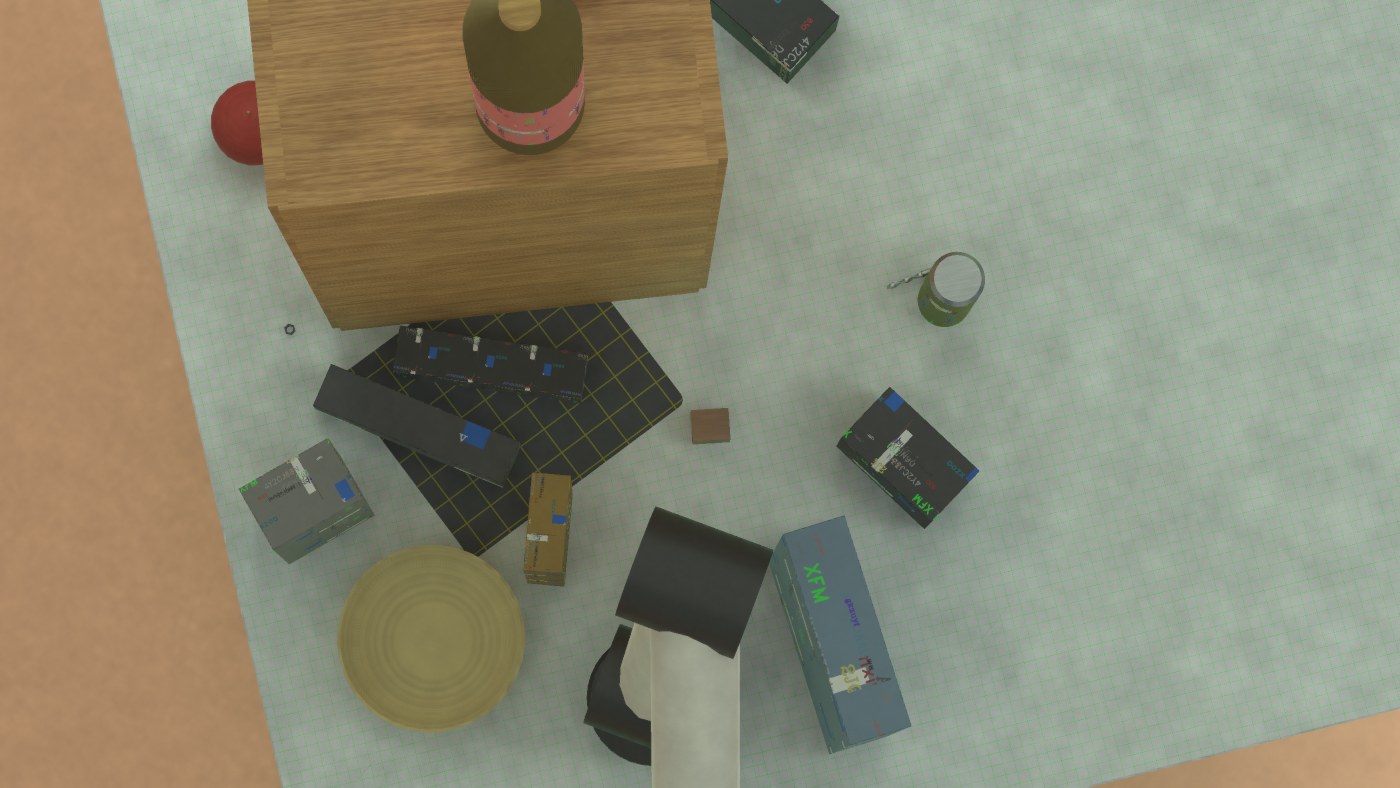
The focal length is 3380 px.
Measured in 3D, the distance from the box at (548, 529) to the bottle at (526, 71) is 77 cm.
The estimated depth of the point at (714, 118) from the camera is 271 cm.
In camera coordinates, the box at (548, 529) has a depth of 313 cm.
The distance between the lens and the bottle at (526, 71) is 246 cm.
